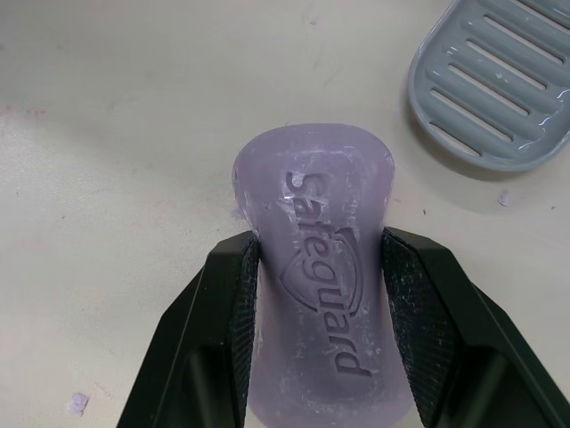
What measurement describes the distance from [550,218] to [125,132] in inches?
6.02

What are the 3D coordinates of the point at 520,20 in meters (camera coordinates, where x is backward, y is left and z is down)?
(-0.123, -0.085, -0.070)

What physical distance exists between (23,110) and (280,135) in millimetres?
99

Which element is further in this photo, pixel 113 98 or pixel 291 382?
pixel 113 98

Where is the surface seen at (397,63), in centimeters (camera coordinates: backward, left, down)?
(-12.2, -4.0, -5.4)

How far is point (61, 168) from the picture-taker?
0.124m

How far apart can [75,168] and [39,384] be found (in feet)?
0.239

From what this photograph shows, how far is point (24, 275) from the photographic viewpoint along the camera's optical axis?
11.7 cm

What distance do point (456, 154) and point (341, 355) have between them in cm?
7.2

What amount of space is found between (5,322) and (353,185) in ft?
0.399

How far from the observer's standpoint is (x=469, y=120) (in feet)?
0.381

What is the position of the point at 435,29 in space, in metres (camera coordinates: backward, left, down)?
(-0.120, -0.053, -0.065)

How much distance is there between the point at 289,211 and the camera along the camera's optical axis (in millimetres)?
94

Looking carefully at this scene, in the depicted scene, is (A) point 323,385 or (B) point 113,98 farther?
(B) point 113,98

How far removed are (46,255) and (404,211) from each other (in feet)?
0.395

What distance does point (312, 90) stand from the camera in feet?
0.387

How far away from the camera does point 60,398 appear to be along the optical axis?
11.0 cm

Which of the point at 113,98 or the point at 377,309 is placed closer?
the point at 377,309

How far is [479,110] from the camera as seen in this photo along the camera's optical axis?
4.61 inches

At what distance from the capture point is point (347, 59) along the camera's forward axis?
0.122 m

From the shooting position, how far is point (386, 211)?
0.099 meters
